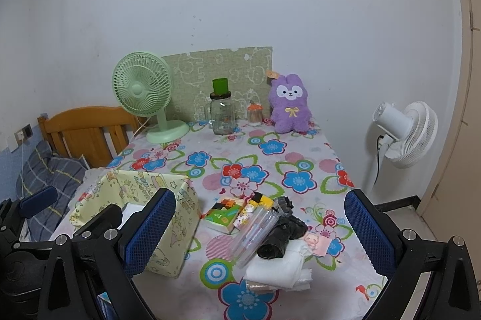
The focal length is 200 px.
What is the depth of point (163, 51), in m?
0.700
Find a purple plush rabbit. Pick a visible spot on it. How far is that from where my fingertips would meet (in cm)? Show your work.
Where the fingertips would meet: pixel (260, 188), depth ≈ 12.9 cm
Purple plush rabbit: pixel (289, 103), depth ≈ 67.5 cm
Ahead = object depth − fingertip depth = 67.5 − 12.9 = 54.6 cm
Right of the fingertips ≈ 10.1 cm
Down from the fingertips ≈ -13.2 cm
Straight-line distance = √(ahead² + right² + down²) = √(54.6² + 10.1² + (-13.2)²) = 57.1 cm
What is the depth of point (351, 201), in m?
0.105
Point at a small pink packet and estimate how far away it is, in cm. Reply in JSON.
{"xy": [316, 243], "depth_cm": 29.1}
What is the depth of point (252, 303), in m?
0.209
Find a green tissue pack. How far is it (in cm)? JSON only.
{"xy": [223, 215], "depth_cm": 34.0}
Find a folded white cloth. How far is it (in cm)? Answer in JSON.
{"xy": [279, 268], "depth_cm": 22.8}
